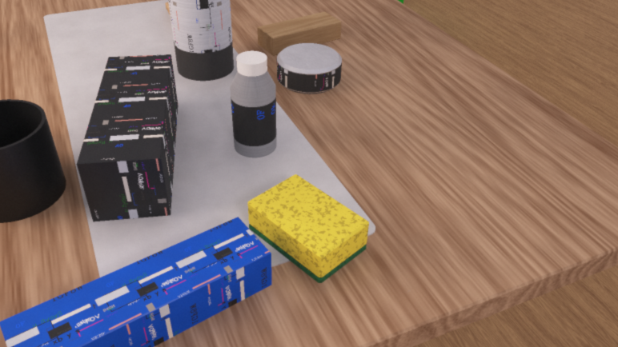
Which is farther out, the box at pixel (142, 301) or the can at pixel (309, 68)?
the can

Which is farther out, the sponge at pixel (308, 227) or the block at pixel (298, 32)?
the block

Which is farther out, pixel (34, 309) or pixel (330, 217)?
pixel (330, 217)

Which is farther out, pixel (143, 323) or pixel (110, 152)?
pixel (110, 152)

